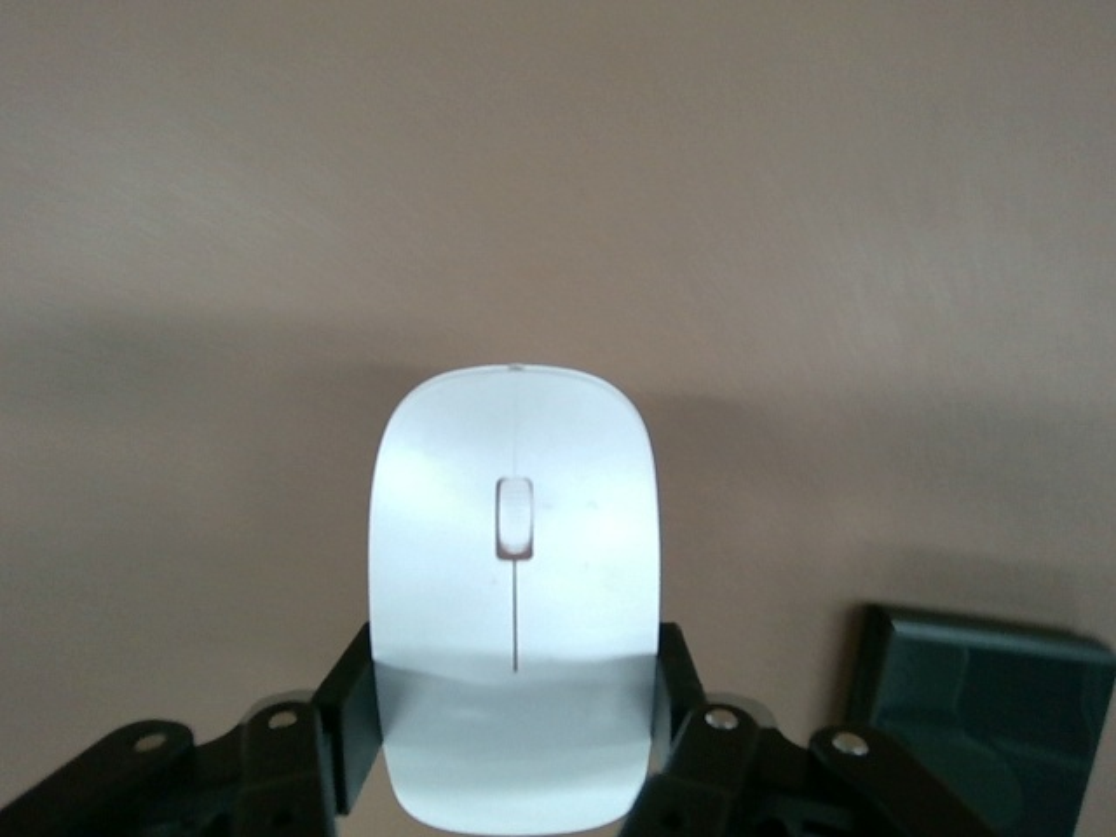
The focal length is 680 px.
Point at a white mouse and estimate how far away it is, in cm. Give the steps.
Location: (513, 527)
Edge pixels: (370, 599), (658, 599)
Size in the image = 658 - 370 = 288 px
True size ≈ 5.6 cm
Depth = focal length · true size / size in the image = 680 · 5.6 / 288 = 13.2 cm
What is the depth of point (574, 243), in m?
0.199
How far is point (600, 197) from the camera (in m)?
0.197
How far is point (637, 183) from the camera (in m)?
0.196
